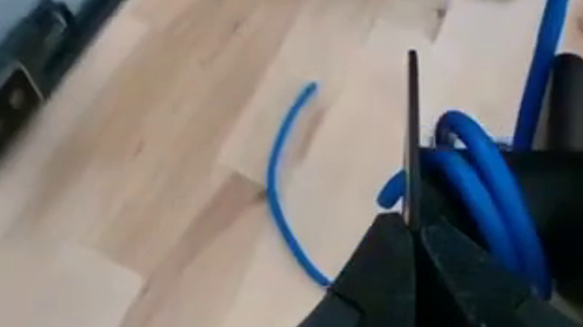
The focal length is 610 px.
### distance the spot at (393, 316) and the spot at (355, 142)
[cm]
30.3 cm

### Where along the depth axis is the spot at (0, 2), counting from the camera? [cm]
121.8 cm

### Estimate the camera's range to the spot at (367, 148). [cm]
36.7 cm

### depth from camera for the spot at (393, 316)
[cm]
6.7 cm

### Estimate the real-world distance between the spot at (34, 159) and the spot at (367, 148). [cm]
18.4 cm

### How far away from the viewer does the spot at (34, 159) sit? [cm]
33.2 cm

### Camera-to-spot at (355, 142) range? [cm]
36.7 cm

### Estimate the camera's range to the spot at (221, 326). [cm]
31.6 cm

